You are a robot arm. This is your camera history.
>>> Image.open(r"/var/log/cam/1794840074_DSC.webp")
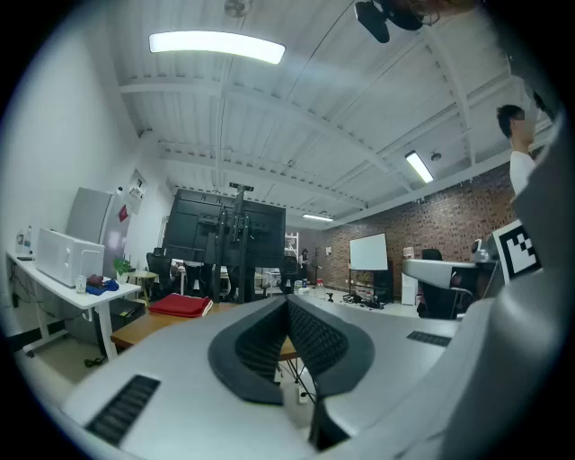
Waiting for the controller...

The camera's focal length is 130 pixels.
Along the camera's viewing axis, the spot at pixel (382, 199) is 4.16 m out.
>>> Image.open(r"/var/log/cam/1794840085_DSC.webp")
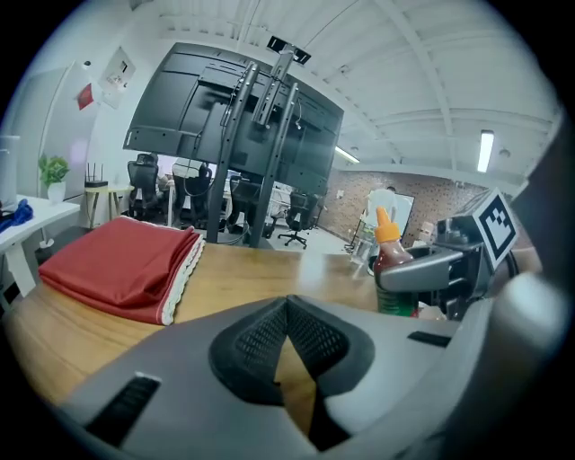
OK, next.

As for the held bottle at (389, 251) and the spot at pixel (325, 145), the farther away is the spot at pixel (325, 145).
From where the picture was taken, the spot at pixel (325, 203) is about 5.78 m away.
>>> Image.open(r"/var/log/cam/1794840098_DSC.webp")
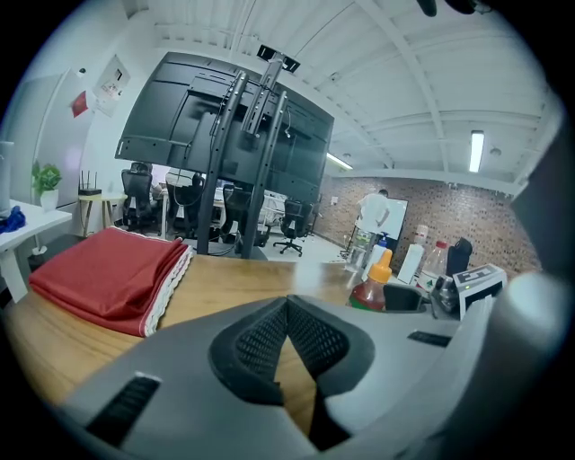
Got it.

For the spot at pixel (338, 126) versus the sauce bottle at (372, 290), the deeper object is the spot at pixel (338, 126).
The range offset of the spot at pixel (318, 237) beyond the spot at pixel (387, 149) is 2.31 m.
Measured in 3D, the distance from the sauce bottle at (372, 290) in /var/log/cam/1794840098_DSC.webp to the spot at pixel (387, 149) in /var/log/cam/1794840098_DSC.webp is 4.43 m.
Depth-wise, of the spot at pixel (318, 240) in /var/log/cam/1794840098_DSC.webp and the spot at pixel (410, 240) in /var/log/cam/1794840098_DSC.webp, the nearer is the spot at pixel (410, 240) in /var/log/cam/1794840098_DSC.webp.
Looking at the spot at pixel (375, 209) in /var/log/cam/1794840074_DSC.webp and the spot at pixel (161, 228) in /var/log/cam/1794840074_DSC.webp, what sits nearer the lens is the spot at pixel (161, 228) in /var/log/cam/1794840074_DSC.webp.
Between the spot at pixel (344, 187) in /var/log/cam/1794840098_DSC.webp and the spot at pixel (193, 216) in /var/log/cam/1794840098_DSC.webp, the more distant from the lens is the spot at pixel (344, 187) in /var/log/cam/1794840098_DSC.webp.
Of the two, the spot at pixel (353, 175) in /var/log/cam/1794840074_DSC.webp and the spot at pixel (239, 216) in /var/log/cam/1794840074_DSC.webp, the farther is the spot at pixel (353, 175) in /var/log/cam/1794840074_DSC.webp.
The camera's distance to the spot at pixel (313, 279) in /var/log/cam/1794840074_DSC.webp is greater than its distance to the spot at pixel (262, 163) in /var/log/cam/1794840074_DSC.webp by 2.90 m.
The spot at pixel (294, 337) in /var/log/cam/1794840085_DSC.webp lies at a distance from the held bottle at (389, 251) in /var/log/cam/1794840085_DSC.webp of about 0.15 m.
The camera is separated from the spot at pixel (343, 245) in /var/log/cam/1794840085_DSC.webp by 4.01 m.
